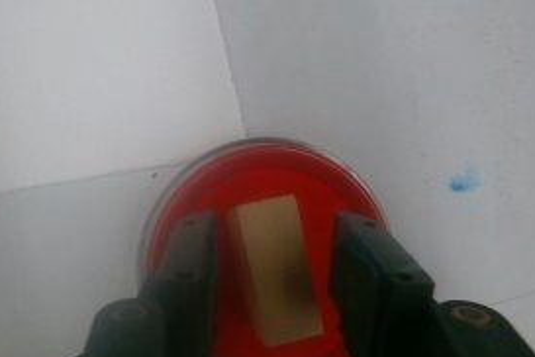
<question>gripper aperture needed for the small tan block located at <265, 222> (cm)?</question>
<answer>Probably around 1.6 centimeters.</answer>
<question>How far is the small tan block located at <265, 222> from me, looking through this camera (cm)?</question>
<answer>Looks like 9.8 centimeters.</answer>
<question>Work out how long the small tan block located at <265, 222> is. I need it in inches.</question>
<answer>1.3 inches end to end.</answer>
